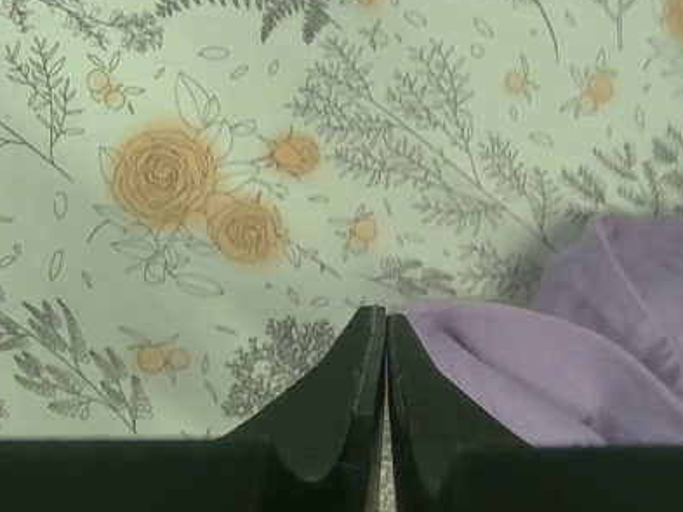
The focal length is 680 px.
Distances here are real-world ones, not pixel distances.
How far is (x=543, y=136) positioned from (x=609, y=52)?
5.3cm

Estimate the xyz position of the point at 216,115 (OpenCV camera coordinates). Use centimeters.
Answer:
(-5.3, -6.1, 29.7)

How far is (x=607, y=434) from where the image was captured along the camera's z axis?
11.28 inches

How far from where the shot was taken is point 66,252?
0.29 m

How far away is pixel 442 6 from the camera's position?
12.05 inches

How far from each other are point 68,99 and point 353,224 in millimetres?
131

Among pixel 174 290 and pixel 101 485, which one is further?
pixel 174 290

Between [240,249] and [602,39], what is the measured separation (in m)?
0.20

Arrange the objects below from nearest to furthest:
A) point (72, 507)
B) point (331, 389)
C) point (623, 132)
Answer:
point (72, 507) → point (331, 389) → point (623, 132)

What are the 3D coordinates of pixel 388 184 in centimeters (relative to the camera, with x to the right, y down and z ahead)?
(2.1, -3.2, 30.3)

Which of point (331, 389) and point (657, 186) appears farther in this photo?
point (657, 186)

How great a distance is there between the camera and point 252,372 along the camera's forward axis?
298 mm

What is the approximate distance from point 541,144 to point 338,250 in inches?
4.19

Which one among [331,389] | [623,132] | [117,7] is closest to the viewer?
[331,389]

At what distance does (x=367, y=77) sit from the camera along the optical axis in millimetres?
303

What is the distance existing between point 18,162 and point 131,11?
7.9 centimetres

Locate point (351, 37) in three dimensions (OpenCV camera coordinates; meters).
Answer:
(0.005, -0.098, 0.302)

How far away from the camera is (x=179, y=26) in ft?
0.97

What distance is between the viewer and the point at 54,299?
0.29 meters

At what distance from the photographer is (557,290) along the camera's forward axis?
1.001 feet

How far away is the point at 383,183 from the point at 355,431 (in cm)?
22.7

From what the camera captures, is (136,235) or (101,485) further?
(136,235)

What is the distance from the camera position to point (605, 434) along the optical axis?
0.940 feet
